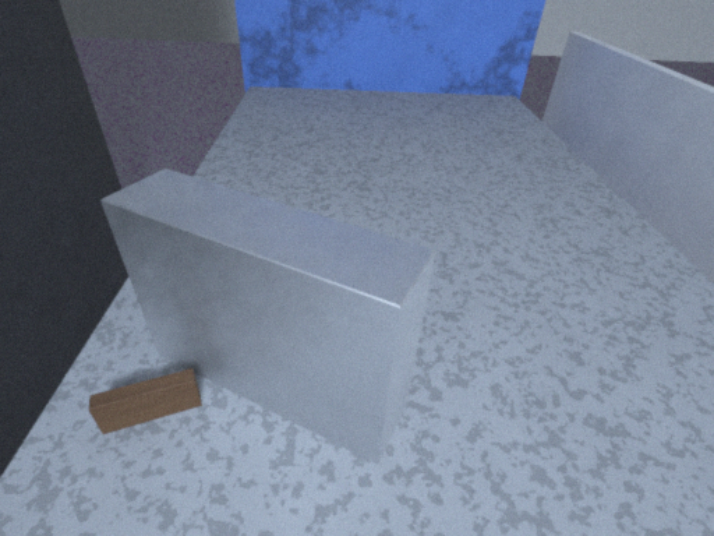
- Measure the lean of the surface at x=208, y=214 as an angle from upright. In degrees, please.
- 90°.
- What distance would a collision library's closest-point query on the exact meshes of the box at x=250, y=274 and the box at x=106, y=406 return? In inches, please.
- 0.4 inches.
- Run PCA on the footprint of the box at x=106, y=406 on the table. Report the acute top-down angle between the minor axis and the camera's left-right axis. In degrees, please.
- 66°.
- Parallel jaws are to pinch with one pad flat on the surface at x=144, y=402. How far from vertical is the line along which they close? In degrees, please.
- 89°.
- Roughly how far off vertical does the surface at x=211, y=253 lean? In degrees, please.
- 0°.
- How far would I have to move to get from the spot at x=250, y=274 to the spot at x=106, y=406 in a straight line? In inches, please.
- 5.4 inches.
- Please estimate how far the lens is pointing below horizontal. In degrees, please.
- 38°.
